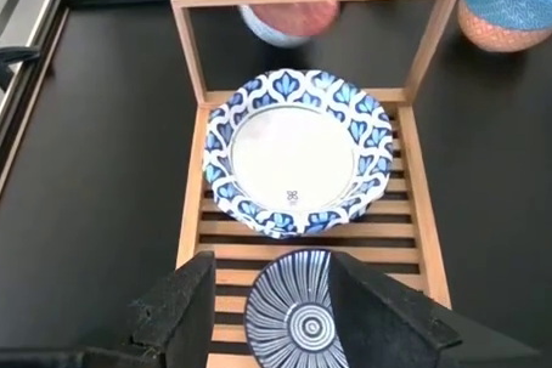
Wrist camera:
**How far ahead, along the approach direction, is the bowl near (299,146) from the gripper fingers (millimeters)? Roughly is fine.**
332 millimeters ahead.

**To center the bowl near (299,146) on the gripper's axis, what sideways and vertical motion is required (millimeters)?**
Shift 57 millimeters to the right and 38 millimeters down.

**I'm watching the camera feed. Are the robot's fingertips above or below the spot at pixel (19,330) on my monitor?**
The robot's fingertips appear above the spot at pixel (19,330) in the photo.

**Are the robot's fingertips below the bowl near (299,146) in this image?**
Yes.

